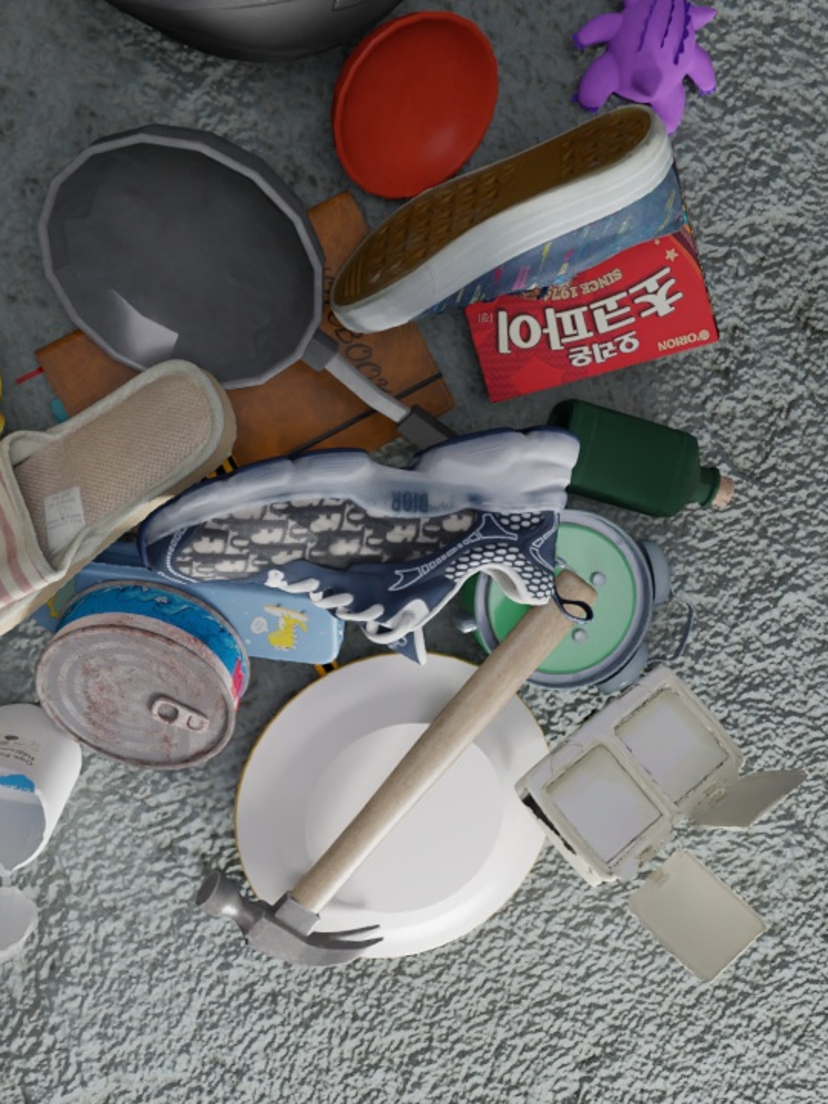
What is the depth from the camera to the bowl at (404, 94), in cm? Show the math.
Opposite edges: (413, 12), (413, 197)
Physical span across the line of sight ~ 11.9 cm
Span in the image = 197 - 12 = 185 px
Focal length ~ 1410 px
Depth = focal length * physical span / span in the image = 1410 * 11.9 / 185 = 90.7 cm
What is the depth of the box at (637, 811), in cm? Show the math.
Opposite edges: (557, 745), (764, 927)
Physical span across the line of sight ~ 18.5 cm
Span in the image = sqrt((764 - 557)**2 + (927 - 745)**2) = 276 px
Depth = focal length * physical span / span in the image = 1410 * 18.5 / 276 = 94.5 cm
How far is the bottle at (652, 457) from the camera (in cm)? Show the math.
Opposite edges: (548, 424), (731, 478)
Physical span across the line of sight ~ 13.1 cm
Span in the image = sqrt((731 - 548)**2 + (478 - 424)**2) = 191 px
Depth = focal length * physical span / span in the image = 1410 * 13.1 / 191 = 96.7 cm
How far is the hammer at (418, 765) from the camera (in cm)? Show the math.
Opposite edges: (214, 916), (595, 591)
Physical span across the line of sight ~ 33.1 cm
Span in the image = sqrt((595 - 214)**2 + (916 - 591)**2) = 501 px
Depth = focal length * physical span / span in the image = 1410 * 33.1 / 501 = 93.2 cm
